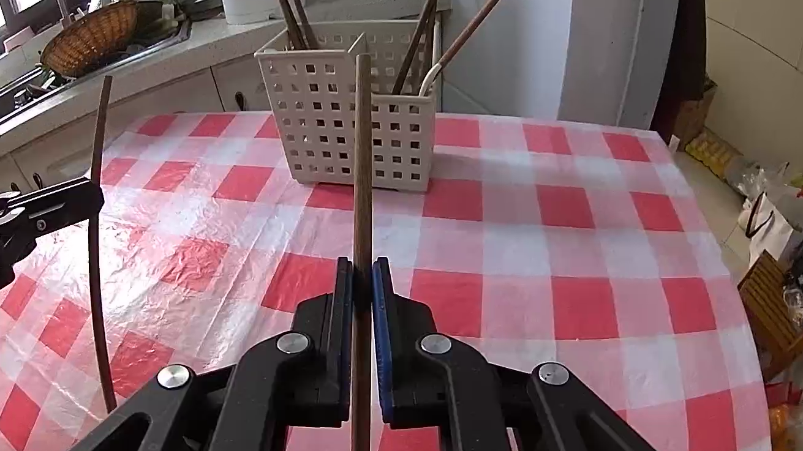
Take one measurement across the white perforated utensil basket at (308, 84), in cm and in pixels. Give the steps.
Real size ≈ 16.0 cm
Opposite edges: (345, 22), (345, 183)
Size in the image = 183 − 22 = 161 px
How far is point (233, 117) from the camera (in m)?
0.53
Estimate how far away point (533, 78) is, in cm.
52.4
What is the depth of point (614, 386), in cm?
18.7
